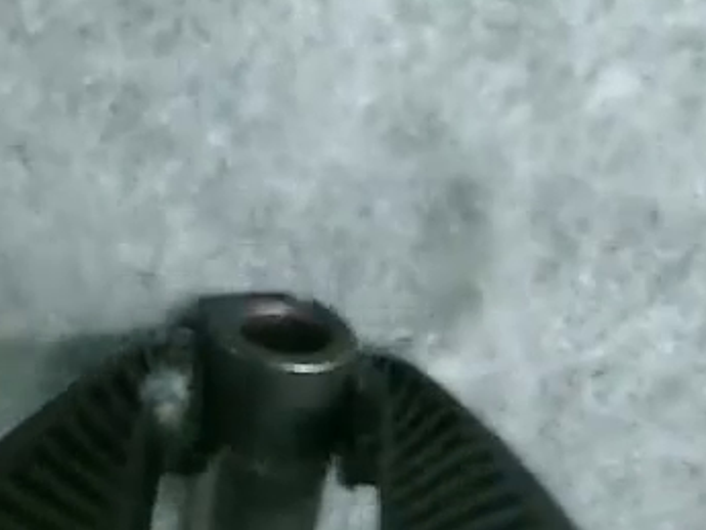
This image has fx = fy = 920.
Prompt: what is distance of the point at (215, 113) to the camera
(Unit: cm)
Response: 9.6 centimetres

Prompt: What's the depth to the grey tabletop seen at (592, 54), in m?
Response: 0.094 metres

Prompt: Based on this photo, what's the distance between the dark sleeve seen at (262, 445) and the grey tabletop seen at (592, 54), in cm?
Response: 5.5 centimetres

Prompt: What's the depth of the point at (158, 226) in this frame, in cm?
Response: 10.2 centimetres

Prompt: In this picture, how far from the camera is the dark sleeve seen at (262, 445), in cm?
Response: 10.6 centimetres

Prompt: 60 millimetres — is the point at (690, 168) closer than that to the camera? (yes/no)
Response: no

